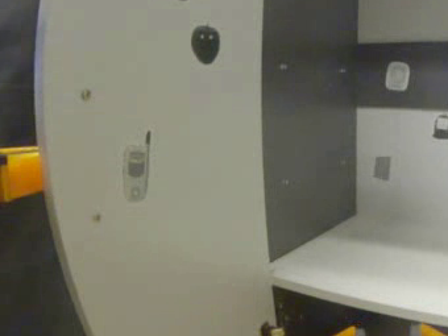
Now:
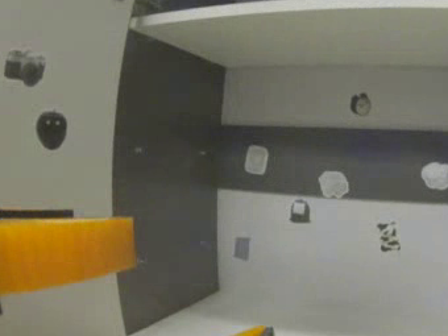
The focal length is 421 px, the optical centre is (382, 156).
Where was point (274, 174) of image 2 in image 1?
[416, 90]
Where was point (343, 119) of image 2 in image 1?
out of view
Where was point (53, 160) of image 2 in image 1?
[208, 74]
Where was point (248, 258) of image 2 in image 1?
[388, 179]
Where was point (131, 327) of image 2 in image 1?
[274, 253]
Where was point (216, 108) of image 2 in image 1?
[352, 27]
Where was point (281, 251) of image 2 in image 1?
[423, 169]
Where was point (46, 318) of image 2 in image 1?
[189, 242]
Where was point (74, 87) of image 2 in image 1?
[223, 2]
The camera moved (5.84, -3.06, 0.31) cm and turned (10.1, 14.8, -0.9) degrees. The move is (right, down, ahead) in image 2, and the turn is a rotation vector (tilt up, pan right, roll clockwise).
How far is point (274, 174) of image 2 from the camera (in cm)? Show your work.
In image 1: (416, 90)
Lens distortion: too large to triangulate
Depth by eye ≈ 66.9 cm
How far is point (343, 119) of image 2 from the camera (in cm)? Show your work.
In image 1: out of view, so can't triangulate
Depth by eye ≈ 65.5 cm
